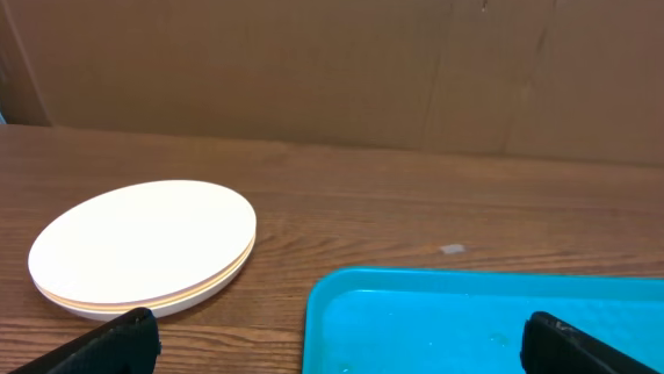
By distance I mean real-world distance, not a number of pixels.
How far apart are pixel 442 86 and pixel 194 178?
382 millimetres

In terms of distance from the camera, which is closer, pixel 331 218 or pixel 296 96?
pixel 331 218

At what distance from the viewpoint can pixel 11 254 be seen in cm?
34.5

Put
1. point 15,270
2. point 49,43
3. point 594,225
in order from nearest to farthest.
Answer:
point 15,270 → point 594,225 → point 49,43

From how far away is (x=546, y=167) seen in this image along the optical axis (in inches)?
23.49

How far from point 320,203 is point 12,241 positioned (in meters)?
0.309

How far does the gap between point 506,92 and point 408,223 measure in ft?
0.979

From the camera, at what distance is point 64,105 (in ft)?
1.968

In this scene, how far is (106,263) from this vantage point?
329 millimetres

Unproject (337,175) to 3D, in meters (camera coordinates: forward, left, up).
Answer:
(0.523, -0.007, 0.015)

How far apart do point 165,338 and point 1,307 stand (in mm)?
135

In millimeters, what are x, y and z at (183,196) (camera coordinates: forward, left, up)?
(403, 157, -11)

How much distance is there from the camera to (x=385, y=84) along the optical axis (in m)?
0.570

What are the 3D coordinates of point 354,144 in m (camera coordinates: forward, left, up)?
(0.623, -0.037, 0.070)

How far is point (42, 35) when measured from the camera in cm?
54.5

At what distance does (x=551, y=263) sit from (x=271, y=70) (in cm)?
44.4

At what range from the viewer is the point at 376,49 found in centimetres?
54.3

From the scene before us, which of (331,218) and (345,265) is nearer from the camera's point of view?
(345,265)

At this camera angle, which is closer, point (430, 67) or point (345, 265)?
point (345, 265)

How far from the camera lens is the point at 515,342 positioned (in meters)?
0.294

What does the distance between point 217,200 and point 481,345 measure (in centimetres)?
28.1

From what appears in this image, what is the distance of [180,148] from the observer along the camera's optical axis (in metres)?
0.558

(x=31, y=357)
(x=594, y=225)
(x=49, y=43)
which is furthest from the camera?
(x=49, y=43)
